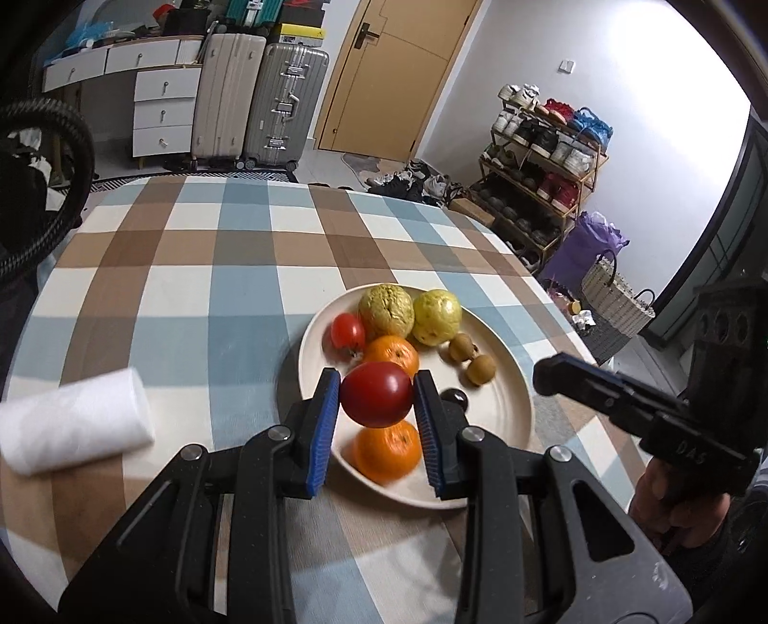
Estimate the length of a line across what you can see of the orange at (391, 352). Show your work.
Actual size ≈ 3.8 cm
Edge pixels: (368, 344), (418, 362)
Size in pixels = √((418 − 368)² + (362 − 344)²) = 53 px
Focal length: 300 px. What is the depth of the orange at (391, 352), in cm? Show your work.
Depth = focal length × actual size ÷ size in pixels = 300 × 3.8 ÷ 53 = 21.5 cm
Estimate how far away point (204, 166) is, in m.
1.308
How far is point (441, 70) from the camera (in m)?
1.855
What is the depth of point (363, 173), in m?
1.918
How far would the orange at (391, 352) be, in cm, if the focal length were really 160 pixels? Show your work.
Depth = focal length × actual size ÷ size in pixels = 160 × 3.8 ÷ 53 = 11.5 cm
